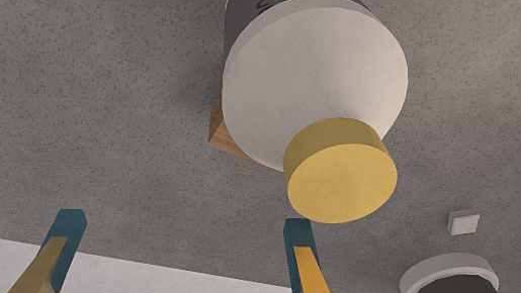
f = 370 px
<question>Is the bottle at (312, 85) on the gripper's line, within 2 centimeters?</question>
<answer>No.</answer>
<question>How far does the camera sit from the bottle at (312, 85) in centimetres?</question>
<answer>~11.2 centimeters.</answer>
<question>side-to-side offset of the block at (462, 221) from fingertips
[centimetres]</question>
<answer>22.2 centimeters right.</answer>
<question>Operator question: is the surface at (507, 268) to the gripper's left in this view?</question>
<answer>No.</answer>
